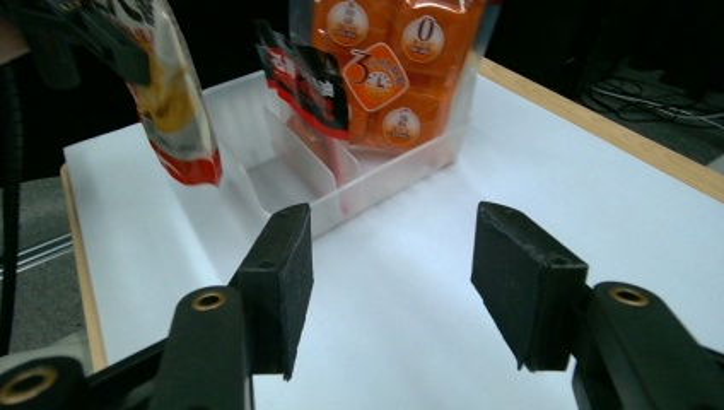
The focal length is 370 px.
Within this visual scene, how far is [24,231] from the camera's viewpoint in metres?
1.225

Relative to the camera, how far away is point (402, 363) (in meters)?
0.253

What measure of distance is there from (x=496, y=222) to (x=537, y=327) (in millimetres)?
26

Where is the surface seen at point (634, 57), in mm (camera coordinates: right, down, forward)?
(1386, -751, 1869)

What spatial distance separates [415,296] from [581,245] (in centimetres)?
15.4

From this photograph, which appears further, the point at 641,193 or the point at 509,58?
the point at 509,58

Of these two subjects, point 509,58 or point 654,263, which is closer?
point 654,263

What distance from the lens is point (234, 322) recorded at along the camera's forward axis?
0.061 metres

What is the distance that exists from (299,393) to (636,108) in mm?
1973

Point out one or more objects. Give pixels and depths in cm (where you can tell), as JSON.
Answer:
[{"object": "clear plastic tray", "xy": [256, 111]}, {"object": "small red-and-black sachet", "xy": [299, 77], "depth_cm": 29.4}]

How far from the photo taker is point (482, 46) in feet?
1.088

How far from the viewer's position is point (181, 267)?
30.9cm

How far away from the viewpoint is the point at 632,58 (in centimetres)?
187.6

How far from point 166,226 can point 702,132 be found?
2010mm

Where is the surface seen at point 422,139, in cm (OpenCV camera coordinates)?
(6.0, -6.5, 36.6)

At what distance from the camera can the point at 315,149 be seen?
12.68 inches

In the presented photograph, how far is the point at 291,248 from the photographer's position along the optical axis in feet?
0.262

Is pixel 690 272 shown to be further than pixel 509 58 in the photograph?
No
